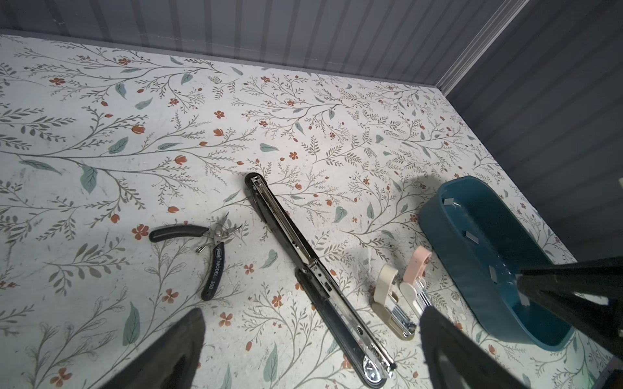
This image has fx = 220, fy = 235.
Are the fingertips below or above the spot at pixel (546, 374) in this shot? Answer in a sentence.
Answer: The fingertips appear above the spot at pixel (546, 374) in the shot.
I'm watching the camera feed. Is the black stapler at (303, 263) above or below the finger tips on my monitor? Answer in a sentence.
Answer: In the frame, the black stapler at (303, 263) is above the finger tips.
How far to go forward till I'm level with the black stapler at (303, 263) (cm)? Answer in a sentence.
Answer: Projected onto the approach axis, the distance from the fingertips to the black stapler at (303, 263) comes to 14.3 cm.
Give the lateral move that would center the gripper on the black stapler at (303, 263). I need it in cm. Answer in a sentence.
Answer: To line the gripper up with the black stapler at (303, 263), it needs to move 0.7 cm to the left.
